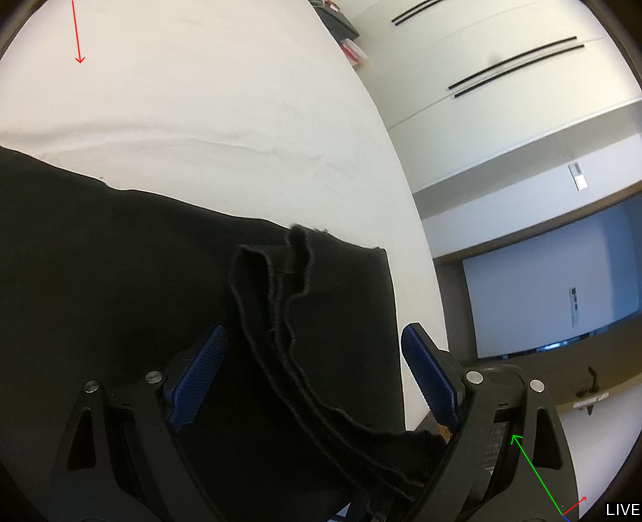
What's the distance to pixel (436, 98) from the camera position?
97.1 cm or so.
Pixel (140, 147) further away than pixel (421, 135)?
Nope.
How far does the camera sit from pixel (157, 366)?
8.7 cm.
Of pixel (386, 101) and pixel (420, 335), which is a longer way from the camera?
Pixel (386, 101) is the farther one.
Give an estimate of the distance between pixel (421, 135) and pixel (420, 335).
Around 127.9 cm, point to point.
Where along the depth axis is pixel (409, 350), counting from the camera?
9.8 cm, roughly.
